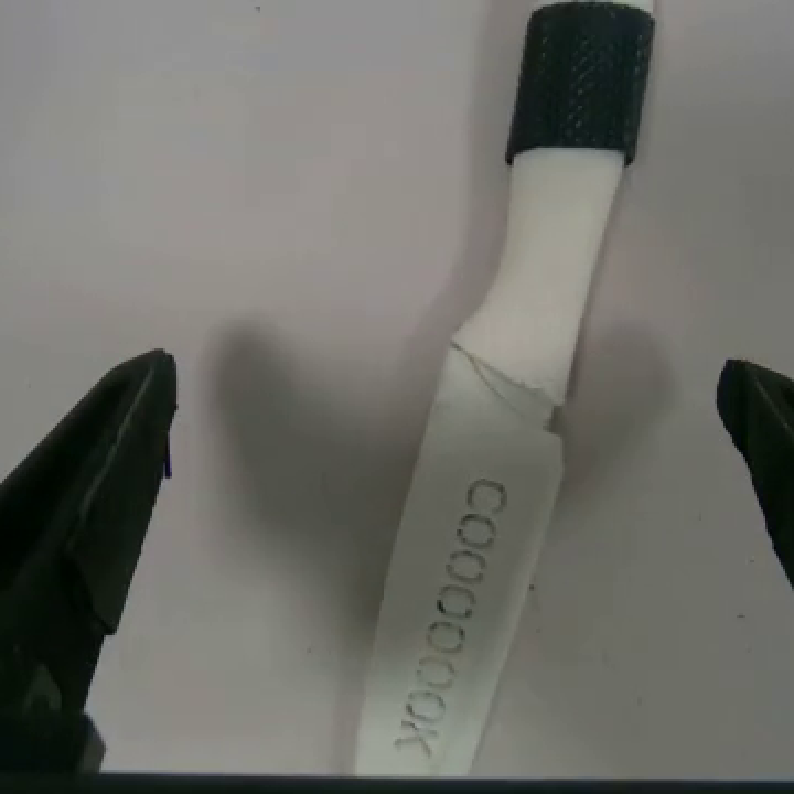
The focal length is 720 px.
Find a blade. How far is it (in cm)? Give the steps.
Location: (486, 475)
Edges: (394, 557), (524, 593)
Span in pixels = sqrt((524 - 394)^2 + (593 - 557)^2) = 135 px
Actual span: about 2.9 cm
Depth = focal length * actual span / span in pixels = 720 * 2.9 / 135 = 15.5 cm
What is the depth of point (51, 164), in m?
0.166
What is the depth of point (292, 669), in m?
0.162
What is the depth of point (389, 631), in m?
0.156
